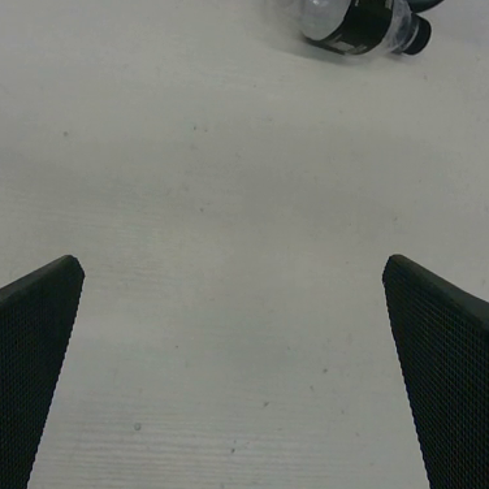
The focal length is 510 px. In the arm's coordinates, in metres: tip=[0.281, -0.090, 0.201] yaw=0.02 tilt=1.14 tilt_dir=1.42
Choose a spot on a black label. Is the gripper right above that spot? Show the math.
Black label: at (366, 22)
Where the gripper would land: (128, 320)
Offset right in the picture ≈ 0.144 m
Offset up in the picture ≈ 0.209 m
Picture right, in the arm's axes = (cos(yaw), sin(yaw)) = (cos(0.02), sin(0.02)) = (1.000, 0.020)
Picture up, in the arm's axes = (-sin(yaw), cos(yaw)) = (-0.020, 1.000)
Move = offset right × picture right + offset up × picture up = 0.144 × (1.000, 0.020) + 0.209 × (-0.020, 1.000) = (0.140, 0.212) m
Target = tip + move = (0.281, -0.090) + (0.140, 0.212) = (0.421, 0.122) m
Distance to move = √(0.140² + 0.212²) = 0.254 m
Lined up (within 0.02 m)? 0.254 ≥ 0.02, so no
